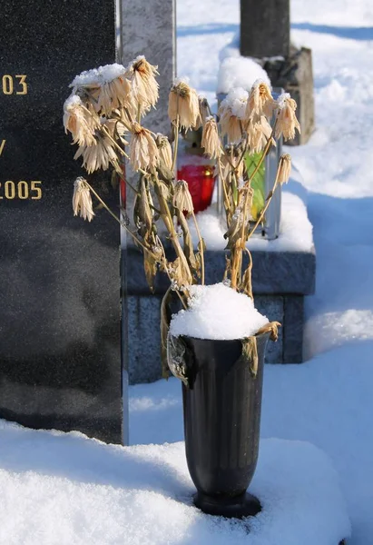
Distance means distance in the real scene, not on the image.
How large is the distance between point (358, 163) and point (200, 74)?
528 cm

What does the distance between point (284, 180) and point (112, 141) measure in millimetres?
393

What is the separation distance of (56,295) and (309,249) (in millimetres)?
1769

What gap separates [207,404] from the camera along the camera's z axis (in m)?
3.70

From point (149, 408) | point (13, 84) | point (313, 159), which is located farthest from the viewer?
point (313, 159)

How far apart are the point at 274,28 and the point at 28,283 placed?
254 inches

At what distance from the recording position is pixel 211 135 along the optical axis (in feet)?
11.6

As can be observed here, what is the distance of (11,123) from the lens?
423cm

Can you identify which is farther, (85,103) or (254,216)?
(254,216)

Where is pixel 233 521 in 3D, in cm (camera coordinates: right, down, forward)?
(10, 55, 378)

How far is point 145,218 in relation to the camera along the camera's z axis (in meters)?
3.64

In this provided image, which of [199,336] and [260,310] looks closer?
[199,336]

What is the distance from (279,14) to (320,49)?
7.26 meters

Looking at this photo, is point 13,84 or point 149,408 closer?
point 13,84

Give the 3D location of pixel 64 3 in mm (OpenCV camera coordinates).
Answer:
(-294, -650, 4115)

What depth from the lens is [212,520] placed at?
3763 mm

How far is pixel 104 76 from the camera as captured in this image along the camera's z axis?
11.4 feet

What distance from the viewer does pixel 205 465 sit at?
12.4ft

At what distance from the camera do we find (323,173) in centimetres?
1075

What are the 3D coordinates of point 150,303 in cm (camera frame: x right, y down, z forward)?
(-13, 11, 604)

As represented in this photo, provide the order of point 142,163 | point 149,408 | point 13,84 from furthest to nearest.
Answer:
point 149,408 → point 13,84 → point 142,163

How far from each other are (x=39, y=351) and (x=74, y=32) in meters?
0.85

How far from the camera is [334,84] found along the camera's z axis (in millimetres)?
14510
